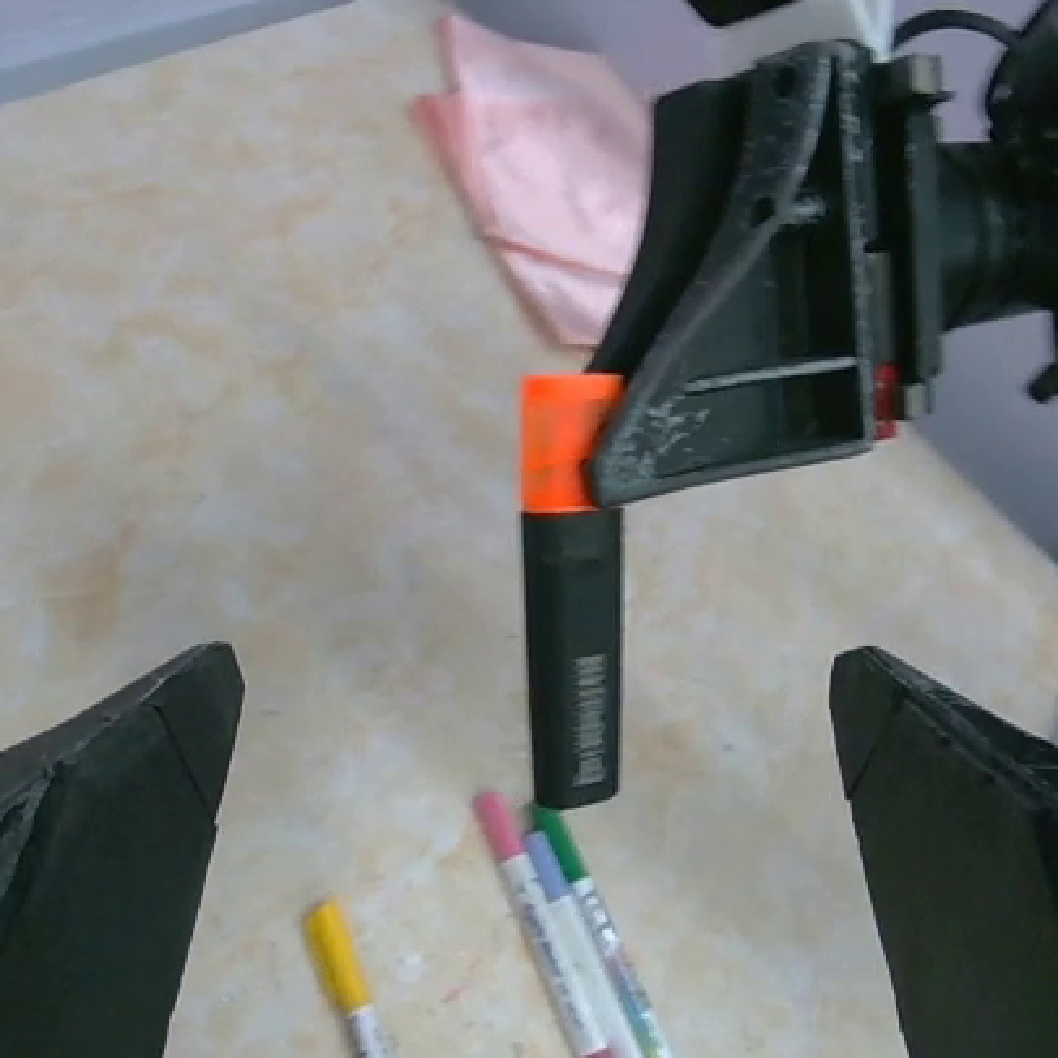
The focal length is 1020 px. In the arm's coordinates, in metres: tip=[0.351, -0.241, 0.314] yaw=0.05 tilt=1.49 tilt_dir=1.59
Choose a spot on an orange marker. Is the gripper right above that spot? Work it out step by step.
Orange marker: pixel (574, 540)
Where the gripper would land: (232, 1024)
Offset right in the image ≈ 0.029 m
Offset up in the image ≈ 0.067 m
Image right, in the arm's axes = (cos(yaw), sin(yaw)) = (cos(0.05), sin(0.05)) = (0.999, 0.050)
Image up, in the arm's axes = (-sin(yaw), cos(yaw)) = (-0.050, 0.999)
Move = offset right × image right + offset up × image up = 0.029 × (0.999, 0.050) + 0.067 × (-0.050, 0.999) = (0.026, 0.068) m
Goal = tip + move = (0.351, -0.241) + (0.026, 0.068) = (0.377, -0.173) m
Length of the move = √(0.026² + 0.068²) = 0.073 m
Lined up (within 0.02 m)? 0.073 ≥ 0.02, so no
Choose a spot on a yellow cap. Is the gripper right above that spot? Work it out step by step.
Yellow cap: pixel (329, 934)
Where the gripper would land: (232, 1024)
Offset right in the image ≈ 0.031 m
Offset up in the image ≈ 0.035 m
Image right, in the arm's axes = (cos(yaw), sin(yaw)) = (cos(0.05), sin(0.05)) = (0.999, 0.050)
Image up, in the arm's axes = (-sin(yaw), cos(yaw)) = (-0.050, 0.999)
Move = offset right × image right + offset up × image up = 0.031 × (0.999, 0.050) + 0.035 × (-0.050, 0.999) = (0.029, 0.037) m
Goal = tip + move = (0.351, -0.241) + (0.029, 0.037) = (0.380, -0.204) m
Length of the move = √(0.029² + 0.037²) = 0.047 m
Lined up (within 0.02 m)? 0.047 ≥ 0.02, so no
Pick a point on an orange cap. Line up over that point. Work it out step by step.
Orange cap: pixel (566, 410)
Where the gripper would land: (232, 1024)
Offset right in the image ≈ 0.020 m
Offset up in the image ≈ 0.089 m
Image right, in the arm's axes = (cos(yaw), sin(yaw)) = (cos(0.05), sin(0.05)) = (0.999, 0.050)
Image up, in the arm's axes = (-sin(yaw), cos(yaw)) = (-0.050, 0.999)
Move = offset right × image right + offset up × image up = 0.020 × (0.999, 0.050) + 0.089 × (-0.050, 0.999) = (0.016, 0.090) m
Goal = tip + move = (0.351, -0.241) + (0.016, 0.090) = (0.367, -0.151) m
Length of the move = √(0.016² + 0.090²) = 0.091 m
Lined up to begin with (within 0.02 m)? 0.091 ≥ 0.02, so no
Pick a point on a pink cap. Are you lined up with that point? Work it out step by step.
Pink cap: pixel (493, 809)
Where the gripper would land: (232, 1024)
Offset right in the image ≈ 0.099 m
Offset up in the image ≈ 0.097 m
Image right, in the arm's axes = (cos(yaw), sin(yaw)) = (cos(0.05), sin(0.05)) = (0.999, 0.050)
Image up, in the arm's axes = (-sin(yaw), cos(yaw)) = (-0.050, 0.999)
Move = offset right × image right + offset up × image up = 0.099 × (0.999, 0.050) + 0.097 × (-0.050, 0.999) = (0.094, 0.102) m
Goal = tip + move = (0.351, -0.241) + (0.094, 0.102) = (0.445, -0.139) m
Length of the move = √(0.094² + 0.102²) = 0.139 m
Lined up (within 0.02 m)? 0.139 ≥ 0.02, so no
